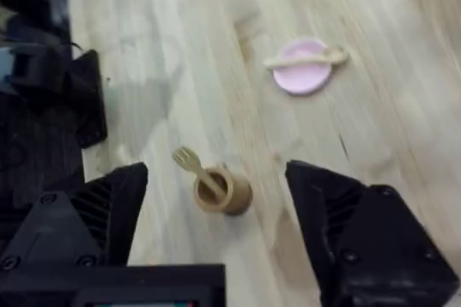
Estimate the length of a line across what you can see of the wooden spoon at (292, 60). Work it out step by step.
Real span ≈ 10.9 cm
Edges: (263, 64), (348, 54)
Span in pixels = sqrt((348 - 263)^2 + (64 - 54)^2) = 86 px
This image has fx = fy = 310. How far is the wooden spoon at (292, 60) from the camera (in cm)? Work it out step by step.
Distance from the camera = focal length * real span / span in pixels = 310 * 10.9 / 86 = 39.3 cm
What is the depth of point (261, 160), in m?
0.439
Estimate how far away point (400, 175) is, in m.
0.359
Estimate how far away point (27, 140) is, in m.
1.863
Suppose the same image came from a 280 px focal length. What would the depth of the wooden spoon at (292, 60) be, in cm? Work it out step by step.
Distance from the camera = focal length * real span / span in pixels = 280 * 10.9 / 86 = 35.5 cm
